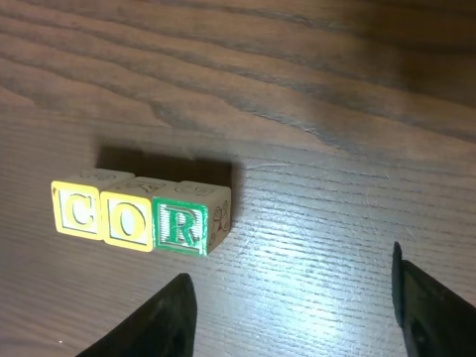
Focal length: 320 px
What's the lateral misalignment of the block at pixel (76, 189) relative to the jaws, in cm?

Left: 10.8 cm.

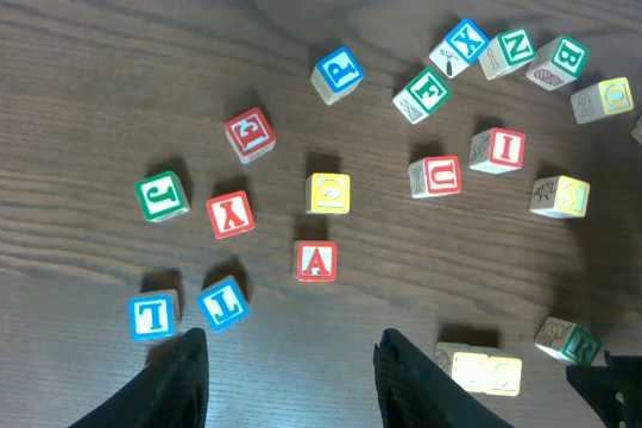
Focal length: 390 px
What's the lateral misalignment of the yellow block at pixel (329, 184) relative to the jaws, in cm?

Right: 3.2 cm.

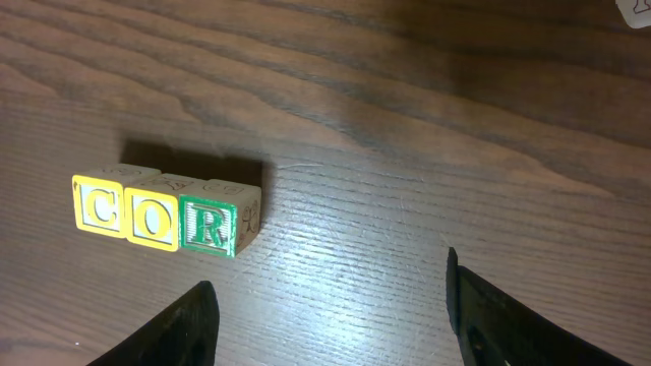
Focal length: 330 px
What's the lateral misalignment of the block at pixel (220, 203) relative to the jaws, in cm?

Left: 4.7 cm.

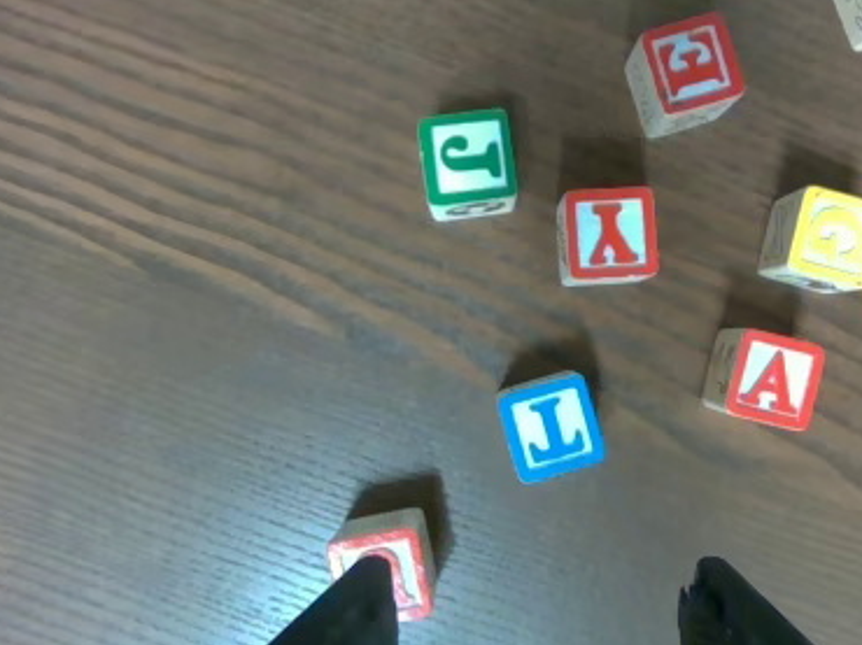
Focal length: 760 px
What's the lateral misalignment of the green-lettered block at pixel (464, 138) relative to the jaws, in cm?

Left: 2.3 cm.

